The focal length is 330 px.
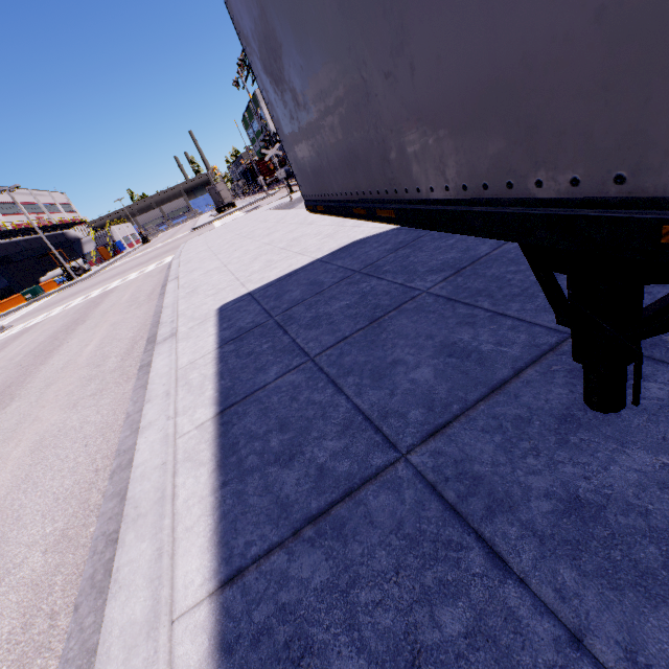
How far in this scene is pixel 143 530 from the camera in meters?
1.91

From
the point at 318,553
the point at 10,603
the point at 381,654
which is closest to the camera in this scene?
the point at 381,654

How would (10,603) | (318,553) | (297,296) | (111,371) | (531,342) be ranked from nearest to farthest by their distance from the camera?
1. (318,553)
2. (531,342)
3. (10,603)
4. (297,296)
5. (111,371)

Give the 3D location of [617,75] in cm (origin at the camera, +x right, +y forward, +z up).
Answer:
(63, 75, 58)

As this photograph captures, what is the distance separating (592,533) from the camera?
1.16 meters

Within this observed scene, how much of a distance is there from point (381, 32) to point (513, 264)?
2191 mm

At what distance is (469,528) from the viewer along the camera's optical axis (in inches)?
51.6

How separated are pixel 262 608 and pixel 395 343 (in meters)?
1.80

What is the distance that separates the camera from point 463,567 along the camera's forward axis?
121 centimetres

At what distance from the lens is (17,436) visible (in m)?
4.67

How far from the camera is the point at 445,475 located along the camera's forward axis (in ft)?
5.04

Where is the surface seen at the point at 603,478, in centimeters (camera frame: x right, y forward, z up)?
(103, 129, -55)

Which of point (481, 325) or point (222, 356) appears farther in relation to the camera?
point (222, 356)

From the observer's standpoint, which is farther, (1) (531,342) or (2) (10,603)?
(2) (10,603)

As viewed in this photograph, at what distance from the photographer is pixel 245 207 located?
36.5 meters

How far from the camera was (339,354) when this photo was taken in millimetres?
2775

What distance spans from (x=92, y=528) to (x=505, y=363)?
10.4 feet

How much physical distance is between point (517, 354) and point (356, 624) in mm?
1595

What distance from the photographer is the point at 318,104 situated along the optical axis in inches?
91.2

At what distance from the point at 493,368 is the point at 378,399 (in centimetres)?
71

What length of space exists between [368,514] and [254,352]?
224cm

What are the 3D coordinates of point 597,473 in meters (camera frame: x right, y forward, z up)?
(1.03, 1.31, -0.54)

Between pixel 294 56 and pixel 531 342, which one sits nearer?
pixel 531 342
